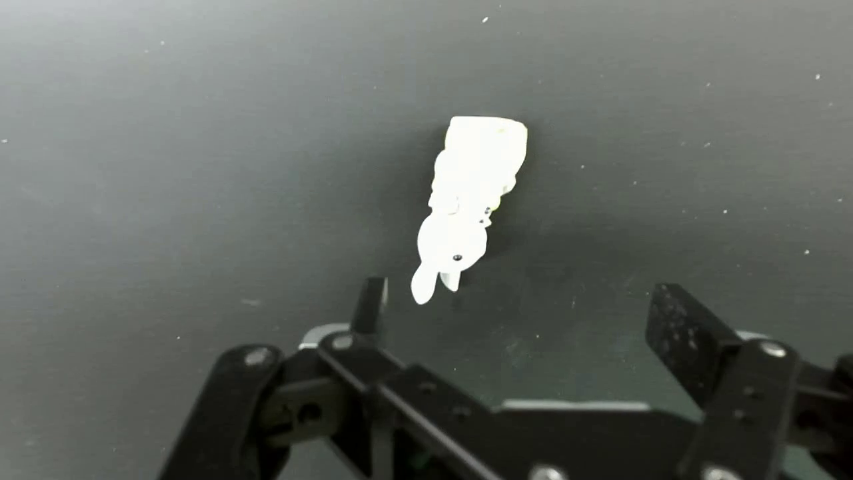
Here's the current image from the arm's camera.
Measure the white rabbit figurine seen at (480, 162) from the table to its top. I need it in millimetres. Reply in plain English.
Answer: The white rabbit figurine seen at (480, 162) rises 36mm from the table.
